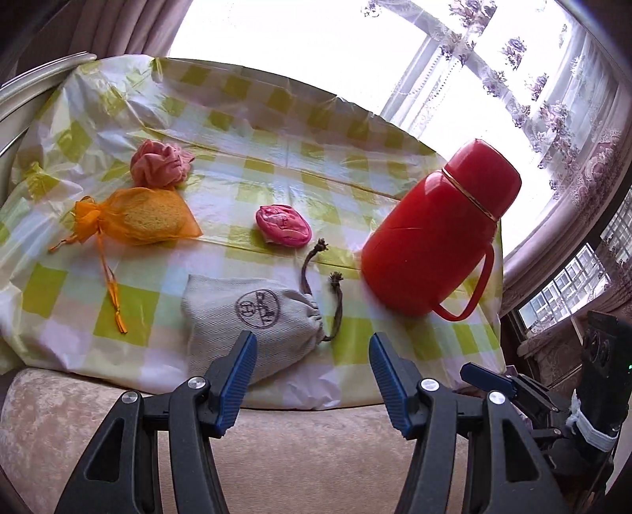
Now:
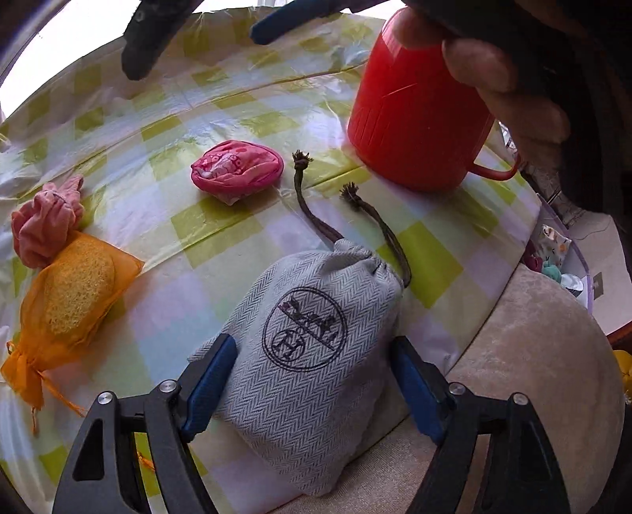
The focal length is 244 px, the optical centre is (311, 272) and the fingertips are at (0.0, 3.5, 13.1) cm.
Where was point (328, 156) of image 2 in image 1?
[341, 252]
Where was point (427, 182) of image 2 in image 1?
[393, 301]
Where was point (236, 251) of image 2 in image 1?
[252, 265]
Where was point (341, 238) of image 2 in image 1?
[309, 294]
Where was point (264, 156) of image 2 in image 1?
[302, 228]
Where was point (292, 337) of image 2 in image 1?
[251, 307]
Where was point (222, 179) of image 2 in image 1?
[270, 225]
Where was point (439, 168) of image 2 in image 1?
[405, 294]
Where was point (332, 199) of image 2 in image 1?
[323, 277]
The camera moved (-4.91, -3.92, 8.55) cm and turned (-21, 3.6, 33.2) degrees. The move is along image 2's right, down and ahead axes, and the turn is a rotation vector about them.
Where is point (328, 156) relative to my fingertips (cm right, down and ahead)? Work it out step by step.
Match in image 1: (341, 252)
Lens distortion: small
Corrected for the turn = (341, 252) rotated by (21, -3.6, -33.2) degrees = (284, 150)
Parallax in x = 284 - 328 = -44 px
Pixels from centre = 284 - 311 = -27 px
Depth = (focal length × move right - pixels from centre × move ahead) / parallax = (244 × (-4.91) - (-27) × 8.55) / (-44) = (-1198.04 - (-230.85)) / (-44) = -967.19 / (-44) = 22.0 cm
Right of the camera ≈ 1.7 cm
Down from the camera ≈ -11.4 cm
From the fingertips = (right, down, depth) - fingertips = (1.7, -11.4, 22.0) - (0.0, 3.5, 13.1) = (1.7, -14.9, 8.9) cm
Is that point where the fingertips would close? no
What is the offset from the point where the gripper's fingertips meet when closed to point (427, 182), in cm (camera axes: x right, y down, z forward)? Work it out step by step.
Match in image 1: (393, 301)
Lens distortion: too large to triangulate
Depth by eye ≈ 19.2 cm
Right of the camera ≈ 10.5 cm
Down from the camera ≈ -8.1 cm
From the fingertips = (right, down, depth) - fingertips = (10.5, -8.1, 19.2) - (0.0, 3.5, 13.1) = (10.5, -11.6, 6.1) cm
Is that point where the fingertips would close? no
